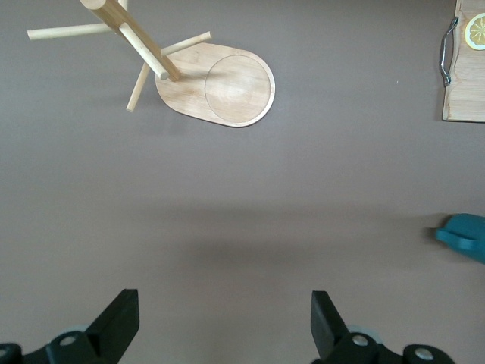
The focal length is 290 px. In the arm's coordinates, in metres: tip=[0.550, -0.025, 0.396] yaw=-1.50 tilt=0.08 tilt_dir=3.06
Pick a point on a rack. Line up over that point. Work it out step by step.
Rack: at (220, 83)
Going straight down, the gripper lands at: (241, 183)
Offset right in the picture ≈ -0.035 m
Offset up in the picture ≈ 0.185 m
Picture right, in the arm's axes = (cos(yaw), sin(yaw)) = (cos(-1.50), sin(-1.50)) = (0.071, -0.997)
Picture up, in the arm's axes = (-sin(yaw), cos(yaw)) = (0.997, 0.071)
Move = offset right * picture right + offset up * picture up = -0.035 * (0.071, -0.997) + 0.185 * (0.997, 0.071) = (0.182, 0.048) m
New position = tip + move = (0.550, -0.025) + (0.182, 0.048) = (0.732, 0.023) m
Distance to move = sqrt(0.182^2 + 0.048^2) = 0.188 m
Lined up to begin with (within 0.02 m)? 0.188 >= 0.02, so no
